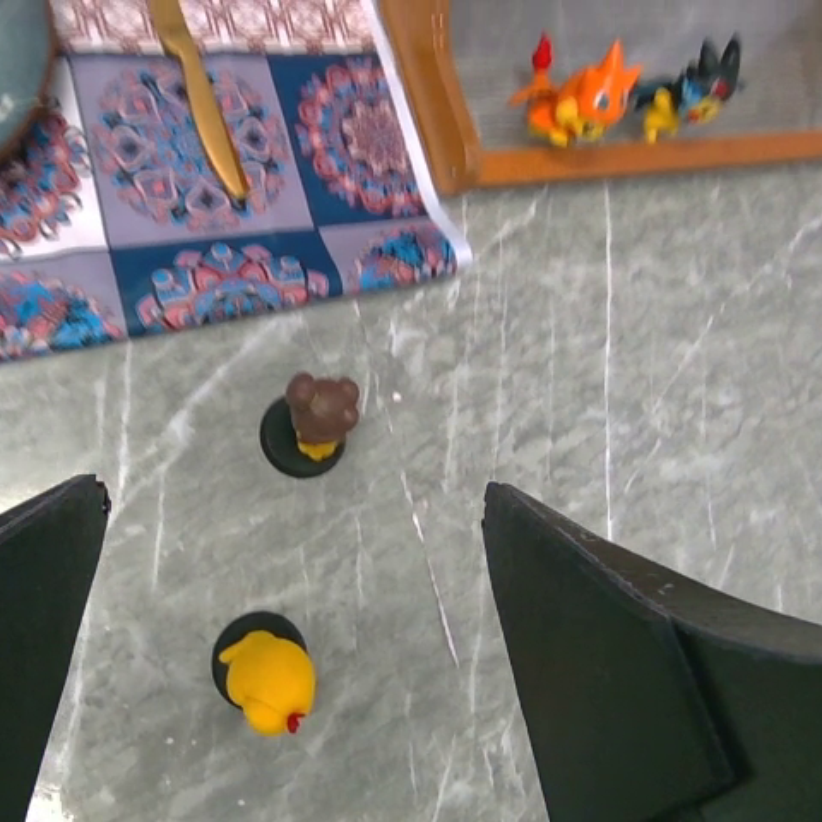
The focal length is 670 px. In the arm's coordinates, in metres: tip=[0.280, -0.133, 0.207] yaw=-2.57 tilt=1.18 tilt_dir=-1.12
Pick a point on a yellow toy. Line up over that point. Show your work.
Yellow toy: at (266, 677)
Going straight down, the gripper lands at: (199, 556)
Gap right in the image ≈ 0.025 m
Gap up in the image ≈ -0.052 m
Image right, in the arm's axes = (cos(yaw), sin(yaw)) = (cos(-2.57), sin(-2.57)) = (-0.841, -0.541)
Image up, in the arm's axes = (-sin(yaw), cos(yaw)) = (0.541, -0.841)
Move = gap right · image right + gap up · image up = 0.025 · (-0.841, -0.541) + (-0.052) · (0.541, -0.841) = (-0.049, 0.030) m
Goal = tip + move = (0.280, -0.133) + (-0.049, 0.030) = (0.231, -0.103) m
Distance to move = √((-0.049)² + 0.030²) = 0.057 m
Lined up before moving (within 0.02 m)? 0.057 ≥ 0.02, so no
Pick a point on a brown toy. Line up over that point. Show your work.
Brown toy: at (319, 416)
Going straight down, the gripper lands at: (199, 556)
Gap right in the image ≈ 0.046 m
Gap up in the image ≈ 0.061 m
Image right, in the arm's axes = (cos(yaw), sin(yaw)) = (cos(-2.57), sin(-2.57)) = (-0.841, -0.541)
Image up, in the arm's axes = (-sin(yaw), cos(yaw)) = (0.541, -0.841)
Move = gap right · image right + gap up · image up = 0.046 · (-0.841, -0.541) + 0.061 · (0.541, -0.841) = (-0.006, -0.076) m
Goal = tip + move = (0.280, -0.133) + (-0.006, -0.076) = (0.274, -0.209) m
Distance to move = √((-0.006)² + (-0.076)²) = 0.076 m
Lined up before moving (within 0.02 m)? 0.076 ≥ 0.02, so no
